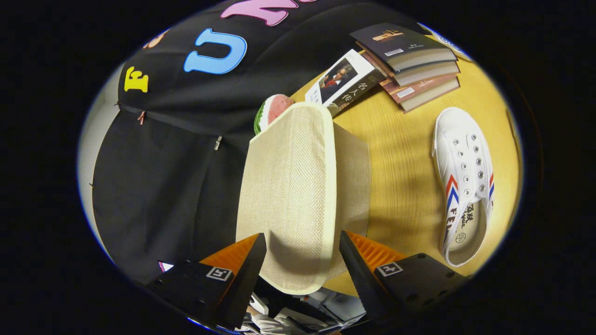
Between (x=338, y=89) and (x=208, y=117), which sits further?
(x=208, y=117)

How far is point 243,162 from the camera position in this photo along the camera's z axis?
1124 mm

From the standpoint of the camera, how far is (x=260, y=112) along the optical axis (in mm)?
538

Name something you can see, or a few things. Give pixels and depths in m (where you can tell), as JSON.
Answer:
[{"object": "watermelon-slice toy", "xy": [272, 109], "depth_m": 0.512}, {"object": "portrait cover", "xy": [344, 83], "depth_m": 0.290}, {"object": "white canvas shoe", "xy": [465, 181]}, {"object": "wooden table", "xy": [400, 163], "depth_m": 0.232}]

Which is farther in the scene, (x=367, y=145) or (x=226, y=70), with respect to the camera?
(x=226, y=70)

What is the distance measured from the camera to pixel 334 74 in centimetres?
33.8

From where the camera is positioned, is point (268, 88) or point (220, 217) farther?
point (220, 217)

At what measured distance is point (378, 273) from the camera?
62 mm

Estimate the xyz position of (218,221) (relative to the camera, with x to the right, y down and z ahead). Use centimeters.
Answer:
(-57.4, 37.6, 89.1)

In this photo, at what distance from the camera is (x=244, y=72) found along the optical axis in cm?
57.5

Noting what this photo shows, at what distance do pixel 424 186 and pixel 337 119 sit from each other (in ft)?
0.988

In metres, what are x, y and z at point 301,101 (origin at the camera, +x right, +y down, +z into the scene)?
(-0.003, -0.364, 0.603)

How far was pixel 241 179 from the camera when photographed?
1074 mm

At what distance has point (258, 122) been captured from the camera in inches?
20.51

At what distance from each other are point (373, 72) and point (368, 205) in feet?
1.001

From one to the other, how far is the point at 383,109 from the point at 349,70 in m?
0.140

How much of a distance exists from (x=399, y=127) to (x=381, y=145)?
5.8 centimetres

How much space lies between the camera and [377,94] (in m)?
0.286
